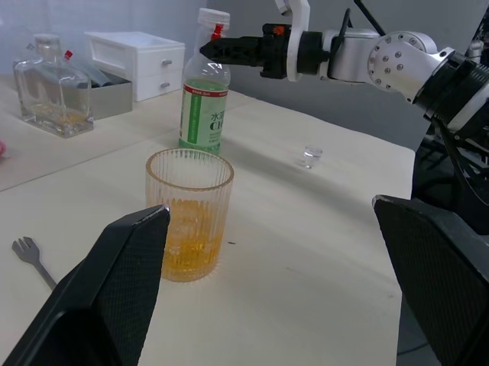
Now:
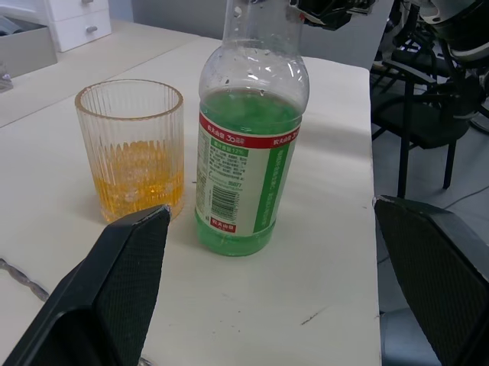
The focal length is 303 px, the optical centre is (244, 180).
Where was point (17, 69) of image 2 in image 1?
[100, 114]
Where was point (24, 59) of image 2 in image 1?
[107, 106]
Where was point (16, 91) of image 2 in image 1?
[96, 132]
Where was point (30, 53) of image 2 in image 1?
[113, 102]
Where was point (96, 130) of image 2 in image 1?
[159, 192]
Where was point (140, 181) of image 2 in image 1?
[184, 238]
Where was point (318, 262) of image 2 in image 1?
[334, 346]
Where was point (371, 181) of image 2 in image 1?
hidden
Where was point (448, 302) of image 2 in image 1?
on the gripper
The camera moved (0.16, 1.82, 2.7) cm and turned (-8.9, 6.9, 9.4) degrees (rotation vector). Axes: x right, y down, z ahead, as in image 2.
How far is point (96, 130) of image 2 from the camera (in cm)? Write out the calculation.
Same point in image 1: (159, 192)
Lens distortion: small
With the camera's turn undone = (159, 192) rotated by (8.9, -6.9, -9.4) degrees = (117, 162)
Disparity in y = 162 − 130 = 32 px
Pixels from centre = 162 − 180 = -18 px
Depth = (focal length × move down − pixels from centre × move ahead) ÷ disparity = (303 × 1.82 − (-18) × 2.7) ÷ 32 = (551.46 − (-48.6)) ÷ 32 = 600.06 ÷ 32 = 18.8 cm
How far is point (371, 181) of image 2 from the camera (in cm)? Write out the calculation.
Same point in image 1: hidden, so can't triangulate
Depth ≈ 31.3 cm
